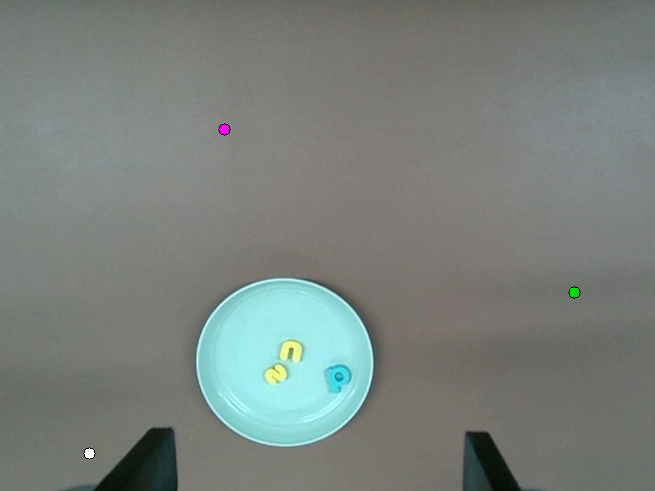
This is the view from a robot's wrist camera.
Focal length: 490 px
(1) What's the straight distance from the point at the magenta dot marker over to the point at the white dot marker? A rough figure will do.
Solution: About 0.42 m, straight-line.
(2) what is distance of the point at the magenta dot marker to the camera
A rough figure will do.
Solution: The point at the magenta dot marker sits about 0.55 m away.
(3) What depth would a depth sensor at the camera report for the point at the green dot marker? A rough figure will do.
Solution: That's 0.55 m.
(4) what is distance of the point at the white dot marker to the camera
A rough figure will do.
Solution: It's 0.59 m away.
